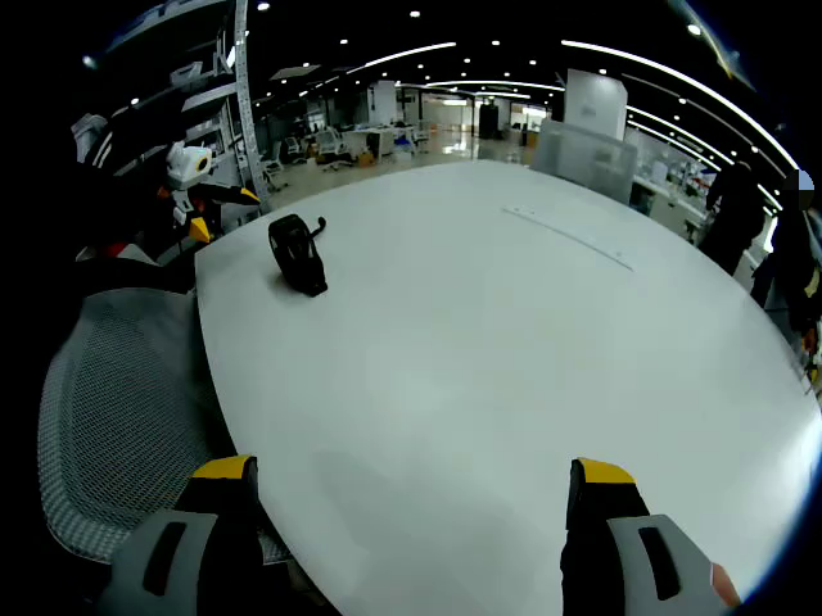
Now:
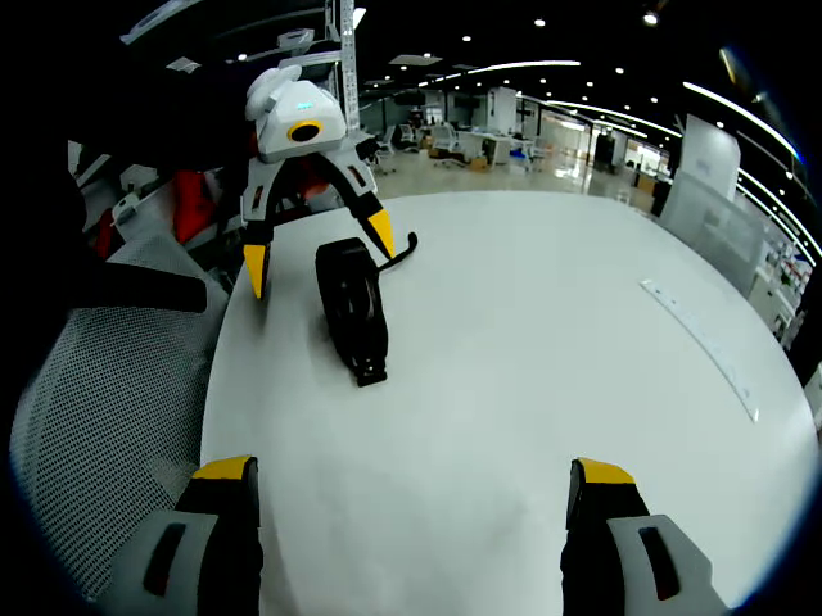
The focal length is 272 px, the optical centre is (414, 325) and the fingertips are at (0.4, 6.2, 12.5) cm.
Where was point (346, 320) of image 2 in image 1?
[296, 259]
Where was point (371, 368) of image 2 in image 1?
[319, 285]
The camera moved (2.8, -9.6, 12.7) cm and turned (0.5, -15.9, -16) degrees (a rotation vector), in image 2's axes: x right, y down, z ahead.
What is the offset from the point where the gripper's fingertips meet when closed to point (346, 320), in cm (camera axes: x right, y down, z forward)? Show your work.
Match in image 1: (296, 259)
Lens distortion: too large to triangulate
Depth by eye: about 21.1 cm
Right of the camera = (x - centre x) * depth / focal length = (346 - 414) * 21.1 / 272 = -5.3 cm
Down from the camera = (y - centre y) * depth / focal length = (320 - 325) * 21.1 / 272 = -0.4 cm
Offset = (right, down, depth) - fingertips = (-5.3, -0.4, 21.1) - (0.4, 6.2, 12.5) = (-5.7, -6.6, 8.6) cm
Is that point where the fingertips would close? no
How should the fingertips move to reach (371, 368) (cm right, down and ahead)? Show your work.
Match in image 1: (319, 285)
Lens distortion: small
Corrected for the turn = (319, 285) rotated by (-0.5, 15.9, 16) degrees = (411, 276)
Shift in y = 276 - 368 = -92 px
Pixels from centre = 276 - 325 = -49 px
Depth = (focal length * move down - pixels from centre * move ahead) / shift = (272 * (-9.6) - (-49) * 12.7) / (-92) = (-2611.2 - (-622.3)) / (-92) = -1988.9 / (-92) = 21.6 cm
Right of the camera = (x - centre x) * depth / focal length = (371 - 414) * 21.6 / 272 = -3.4 cm
Down from the camera = (y - centre y) * depth / focal length = (368 - 325) * 21.6 / 272 = 3.4 cm
Offset = (right, down, depth) - fingertips = (-3.4, 3.4, 21.6) - (0.4, 6.2, 12.5) = (-3.8, -2.8, 9.1) cm
Is that point where the fingertips would close? no
